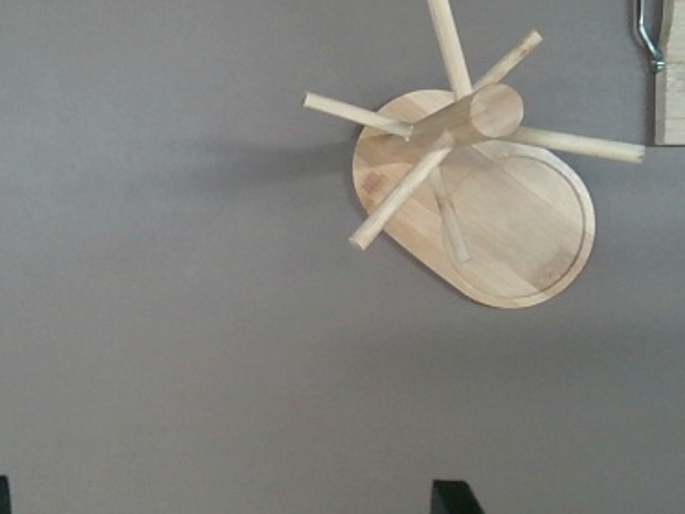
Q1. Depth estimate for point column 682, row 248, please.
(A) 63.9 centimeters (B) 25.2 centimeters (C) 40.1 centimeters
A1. A

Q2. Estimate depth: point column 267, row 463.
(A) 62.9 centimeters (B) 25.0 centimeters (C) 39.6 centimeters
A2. A

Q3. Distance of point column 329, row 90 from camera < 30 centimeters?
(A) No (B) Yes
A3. A

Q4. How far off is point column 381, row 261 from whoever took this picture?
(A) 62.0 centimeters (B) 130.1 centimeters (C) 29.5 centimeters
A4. A

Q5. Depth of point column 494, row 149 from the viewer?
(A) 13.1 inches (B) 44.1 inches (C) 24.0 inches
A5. C

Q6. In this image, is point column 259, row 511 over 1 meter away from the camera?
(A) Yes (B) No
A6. B

